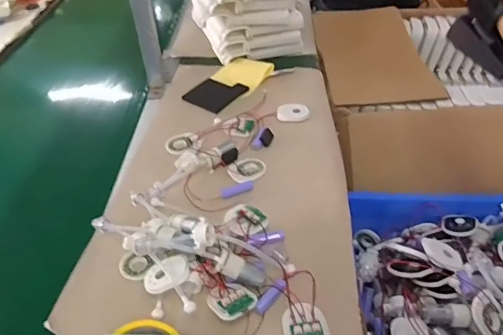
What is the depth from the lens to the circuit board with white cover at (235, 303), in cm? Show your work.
Opposite edges: (206, 300), (257, 300)
Real span across the line of sight: about 6.0 cm
Span in pixels = 257 - 206 = 51 px
Focal length: about 440 px
Distance = focal length * real span / span in pixels = 440 * 6.0 / 51 = 51.8 cm
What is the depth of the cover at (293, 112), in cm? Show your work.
Opposite edges: (276, 113), (310, 113)
Real span across the line of sight: about 6.4 cm
Span in pixels = 310 - 276 = 34 px
Distance = focal length * real span / span in pixels = 440 * 6.4 / 34 = 82.8 cm
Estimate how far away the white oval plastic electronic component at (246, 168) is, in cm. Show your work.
Opposite edges: (227, 174), (266, 166)
Real span across the line of sight: about 6.3 cm
Span in pixels = sqrt((266 - 227)^2 + (174 - 166)^2) = 40 px
Distance = focal length * real span / span in pixels = 440 * 6.3 / 40 = 69.3 cm
